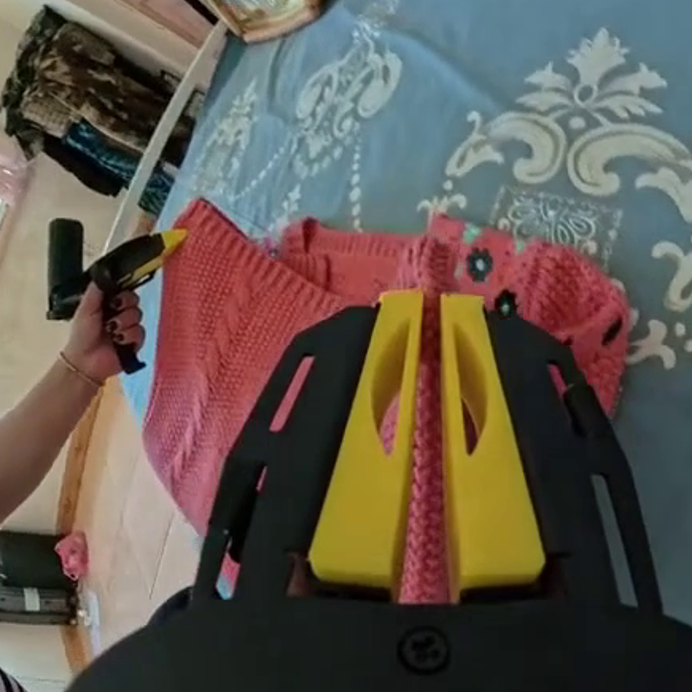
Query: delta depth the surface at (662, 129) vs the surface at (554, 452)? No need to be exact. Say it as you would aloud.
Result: sixteen centimetres
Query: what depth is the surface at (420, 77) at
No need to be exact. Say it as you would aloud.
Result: forty-four centimetres
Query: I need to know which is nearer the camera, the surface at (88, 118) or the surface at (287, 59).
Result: the surface at (287, 59)
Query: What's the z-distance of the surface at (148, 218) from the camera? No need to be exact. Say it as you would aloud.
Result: two hundred seventy-seven centimetres
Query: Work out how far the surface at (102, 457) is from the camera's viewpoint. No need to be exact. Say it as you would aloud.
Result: two hundred ninety-five centimetres
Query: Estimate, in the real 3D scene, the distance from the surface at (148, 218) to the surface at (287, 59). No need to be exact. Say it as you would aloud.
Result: two hundred thirty-eight centimetres
